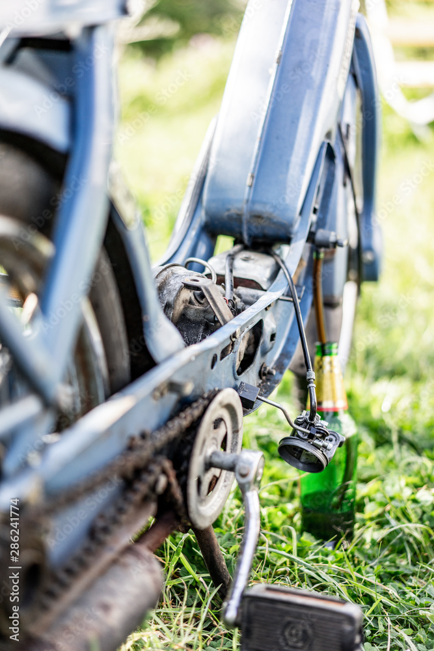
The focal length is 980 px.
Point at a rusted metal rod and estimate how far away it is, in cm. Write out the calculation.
Position in the image: (213, 558)
Endpoints: (203, 529), (226, 595)
Span in the image = √((226 − 203)² + (595 − 529)²) = 70 px
Real span ≈ 6.4 cm
Distance = focal length × real span / span in the image = 980 × 6.4 / 70 = 89.6 cm
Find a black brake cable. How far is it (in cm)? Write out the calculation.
Position in the image: (302, 338)
Endpoints: (271, 249), (314, 420)
Span in the image = √((314 − 271)² + (420 − 249)²) = 176 px
Real span ≈ 16.8 cm
Distance = focal length × real span / span in the image = 980 × 16.8 / 176 = 93.5 cm
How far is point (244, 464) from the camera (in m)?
0.78
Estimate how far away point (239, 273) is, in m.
1.01
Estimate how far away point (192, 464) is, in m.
0.77
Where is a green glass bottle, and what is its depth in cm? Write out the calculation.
Position in the image: (341, 468)
Endpoints: (331, 538), (333, 343)
Span in the image = √((333 − 331)² + (538 − 343)²) = 195 px
Real span ≈ 21.7 cm
Distance = focal length × real span / span in the image = 980 × 21.7 / 195 = 109.1 cm
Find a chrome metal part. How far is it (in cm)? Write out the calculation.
Position in the image: (252, 520)
Endpoints: (235, 625), (244, 450)
Span in the image = √((244 − 235)² + (625 − 450)²) = 175 px
Real span ≈ 14.0 cm
Distance = focal length × real span / span in the image = 980 × 14.0 / 175 = 78.4 cm
